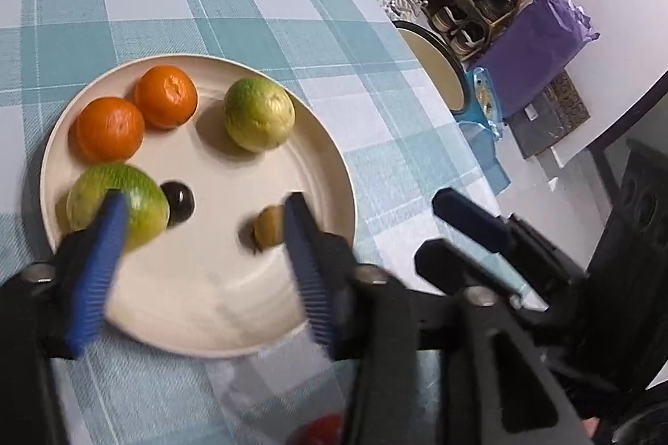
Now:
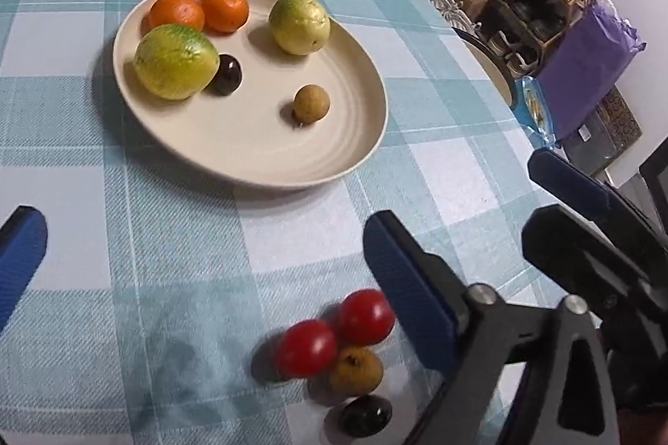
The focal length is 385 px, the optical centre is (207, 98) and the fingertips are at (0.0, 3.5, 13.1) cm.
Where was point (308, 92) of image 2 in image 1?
[269, 216]
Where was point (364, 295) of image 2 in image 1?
[329, 421]
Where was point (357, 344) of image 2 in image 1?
out of view
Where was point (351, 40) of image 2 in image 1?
[316, 124]
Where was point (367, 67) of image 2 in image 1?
[334, 161]
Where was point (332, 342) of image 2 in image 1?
out of view
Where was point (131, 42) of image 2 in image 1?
[60, 166]
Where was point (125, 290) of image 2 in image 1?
out of view
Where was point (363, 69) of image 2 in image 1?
[329, 162]
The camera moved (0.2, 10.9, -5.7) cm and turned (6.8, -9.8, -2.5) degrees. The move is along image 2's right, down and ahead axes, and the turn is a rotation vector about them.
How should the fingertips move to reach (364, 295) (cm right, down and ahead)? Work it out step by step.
Same point in image 1: (329, 421)
Lens distortion: too large to triangulate
Estimated depth ~ 17.3 cm
Right of the camera ~ 8.4 cm
Down from the camera ~ 10.5 cm
From the fingertips = (right, down, depth) - fingertips = (8.4, 10.5, 17.3) - (0.0, 3.5, 13.1) = (8.4, 7.0, 4.2) cm
Is that point where the fingertips would close? no
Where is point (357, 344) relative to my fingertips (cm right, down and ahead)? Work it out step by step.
Same point in image 1: out of view, so can't triangulate
Estimated depth ~ 16.2 cm
Right of the camera ~ 8.0 cm
Down from the camera ~ 13.1 cm
From the fingertips = (right, down, depth) - fingertips = (8.0, 13.1, 16.2) - (0.0, 3.5, 13.1) = (8.0, 9.6, 3.1) cm
Is that point where the fingertips would close? no
